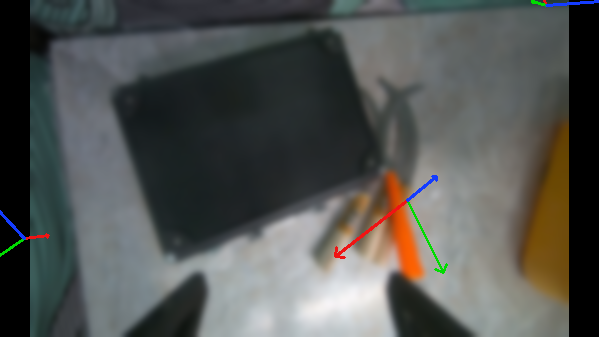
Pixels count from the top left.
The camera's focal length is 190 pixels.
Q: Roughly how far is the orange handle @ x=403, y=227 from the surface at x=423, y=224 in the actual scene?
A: 80 mm
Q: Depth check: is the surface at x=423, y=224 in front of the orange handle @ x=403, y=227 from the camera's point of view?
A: no
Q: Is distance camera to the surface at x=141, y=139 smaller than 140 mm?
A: no
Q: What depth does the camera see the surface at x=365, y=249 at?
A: 292 mm
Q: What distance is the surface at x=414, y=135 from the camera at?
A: 326 mm
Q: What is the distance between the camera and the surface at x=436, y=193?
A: 335 mm
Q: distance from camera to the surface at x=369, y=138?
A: 254 mm
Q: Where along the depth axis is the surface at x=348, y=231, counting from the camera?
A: 287 mm
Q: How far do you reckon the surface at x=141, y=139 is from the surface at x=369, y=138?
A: 280 mm
